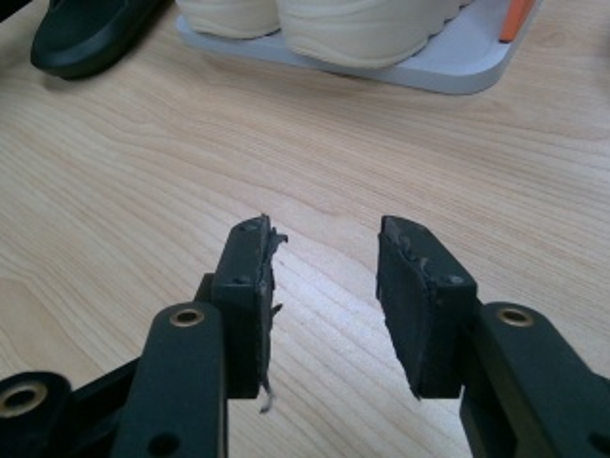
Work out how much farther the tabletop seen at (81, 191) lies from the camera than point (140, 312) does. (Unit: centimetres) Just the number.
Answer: 5.8
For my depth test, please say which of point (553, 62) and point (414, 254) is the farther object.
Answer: point (553, 62)
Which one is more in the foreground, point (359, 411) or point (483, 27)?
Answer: point (359, 411)
